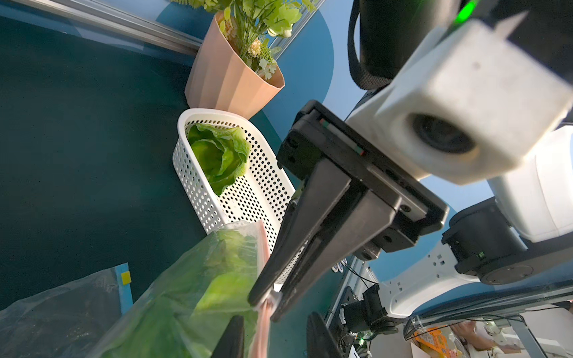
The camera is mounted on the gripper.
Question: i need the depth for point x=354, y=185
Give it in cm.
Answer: about 12.5 centimetres

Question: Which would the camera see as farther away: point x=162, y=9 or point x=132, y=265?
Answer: point x=162, y=9

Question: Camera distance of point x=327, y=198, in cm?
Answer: about 12.3 centimetres

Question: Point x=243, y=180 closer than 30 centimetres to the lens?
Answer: no

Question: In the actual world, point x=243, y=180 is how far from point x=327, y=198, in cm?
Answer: about 42.8 centimetres

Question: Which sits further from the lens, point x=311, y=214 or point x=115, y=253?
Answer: point x=115, y=253

